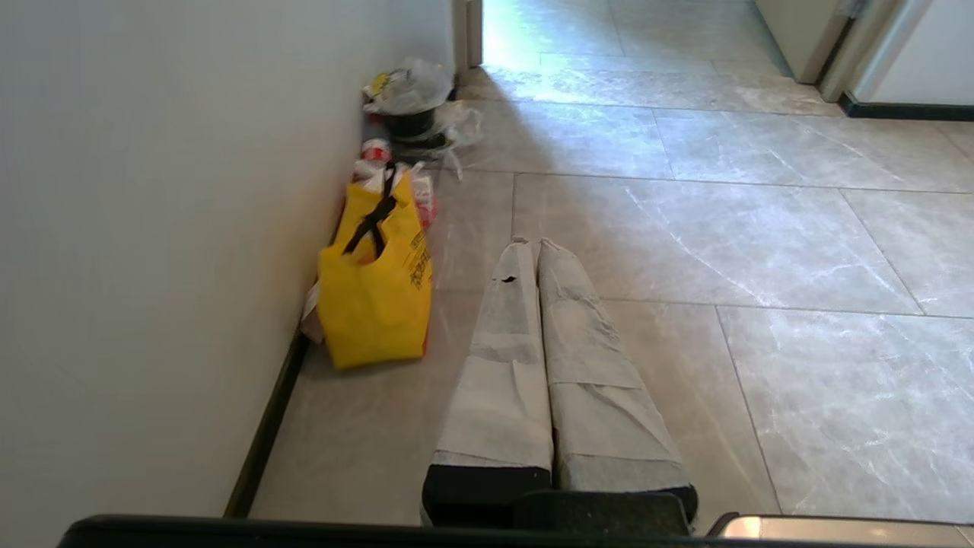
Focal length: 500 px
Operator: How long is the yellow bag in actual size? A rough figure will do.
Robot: 297 millimeters
